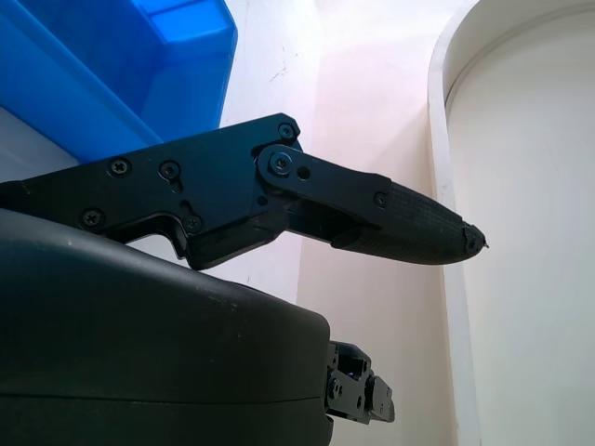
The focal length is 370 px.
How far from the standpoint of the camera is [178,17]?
0.291 meters

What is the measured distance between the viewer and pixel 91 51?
0.799 ft
